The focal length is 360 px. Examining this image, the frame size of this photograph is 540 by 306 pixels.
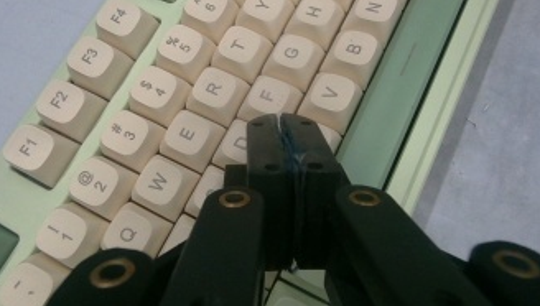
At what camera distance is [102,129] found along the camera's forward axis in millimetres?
126

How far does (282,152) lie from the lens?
0.093m

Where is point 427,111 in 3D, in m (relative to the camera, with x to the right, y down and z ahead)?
(0.053, -0.014, 0.123)

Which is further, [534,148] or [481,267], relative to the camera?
[534,148]

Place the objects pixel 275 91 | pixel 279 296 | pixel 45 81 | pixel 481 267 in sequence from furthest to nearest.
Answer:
pixel 45 81 > pixel 275 91 > pixel 279 296 > pixel 481 267

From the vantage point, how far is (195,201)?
4.43 inches

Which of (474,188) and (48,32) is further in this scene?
(48,32)

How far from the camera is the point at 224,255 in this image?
2.40 inches

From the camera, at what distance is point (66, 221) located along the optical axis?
0.363 ft

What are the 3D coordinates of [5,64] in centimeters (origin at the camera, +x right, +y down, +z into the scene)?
(-13.7, -4.6, 18.3)

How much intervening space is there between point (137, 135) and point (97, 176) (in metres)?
0.018

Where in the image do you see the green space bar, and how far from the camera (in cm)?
(407, 61), 12.3 cm

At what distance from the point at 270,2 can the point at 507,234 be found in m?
0.119

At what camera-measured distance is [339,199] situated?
77mm

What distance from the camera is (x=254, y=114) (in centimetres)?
12.1

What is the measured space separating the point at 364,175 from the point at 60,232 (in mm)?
97

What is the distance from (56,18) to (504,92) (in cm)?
21.7

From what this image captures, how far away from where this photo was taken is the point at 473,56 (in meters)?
0.131
